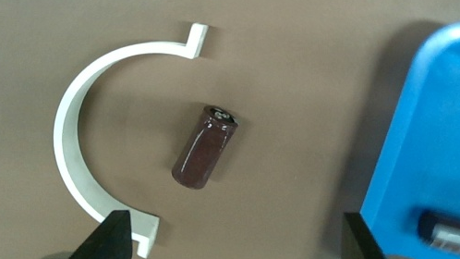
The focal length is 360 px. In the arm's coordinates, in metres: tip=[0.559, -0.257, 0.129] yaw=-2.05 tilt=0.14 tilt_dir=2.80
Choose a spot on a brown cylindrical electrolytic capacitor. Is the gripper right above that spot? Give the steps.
Brown cylindrical electrolytic capacitor: at (215, 128)
Where the gripper would land: (243, 134)
Offset right in the image ≈ -0.020 m
Offset up in the image ≈ 0.014 m
Image right, in the arm's axes = (cos(yaw), sin(yaw)) = (cos(-2.05), sin(-2.05)) = (-0.461, -0.887)
Image up, in the arm's axes = (-sin(yaw), cos(yaw)) = (0.887, -0.461)
Move = offset right × image right + offset up × image up = -0.020 × (-0.461, -0.887) + 0.014 × (0.887, -0.461) = (0.022, 0.011) m
New position = tip + move = (0.559, -0.257) + (0.022, 0.011) = (0.581, -0.246) m
Distance to move = √(0.022² + 0.011²) = 0.025 m
Lined up (within 0.02 m)? 0.025 ≥ 0.02, so no
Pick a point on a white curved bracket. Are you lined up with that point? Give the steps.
White curved bracket: at (96, 202)
Where the gripper would land: (243, 134)
Offset right in the image ≈ -0.121 m
Offset up in the image ≈ -0.051 m
Image right, in the arm's axes = (cos(yaw), sin(yaw)) = (cos(-2.05), sin(-2.05)) = (-0.461, -0.887)
Image up, in the arm's axes = (-sin(yaw), cos(yaw)) = (0.887, -0.461)
Move = offset right × image right + offset up × image up = -0.121 × (-0.461, -0.887) + (-0.051) × (0.887, -0.461) = (0.011, 0.131) m
New position = tip + move = (0.559, -0.257) + (0.011, 0.131) = (0.570, -0.126) m
Distance to move = √(0.011² + 0.131²) = 0.131 m
Lined up (within 0.02 m)? 0.131 ≥ 0.02, so no
